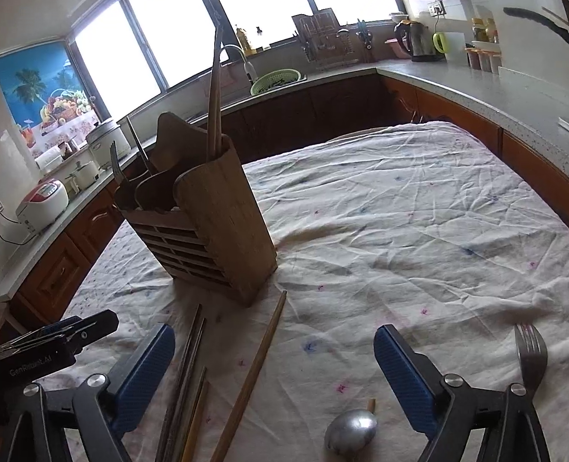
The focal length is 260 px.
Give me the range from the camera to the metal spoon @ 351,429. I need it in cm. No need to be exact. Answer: 12
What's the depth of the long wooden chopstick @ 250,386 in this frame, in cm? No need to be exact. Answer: 18
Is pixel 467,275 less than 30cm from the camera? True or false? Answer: True
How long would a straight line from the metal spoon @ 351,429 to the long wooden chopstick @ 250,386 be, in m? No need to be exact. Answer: 0.09
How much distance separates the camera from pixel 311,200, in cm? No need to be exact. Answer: 36
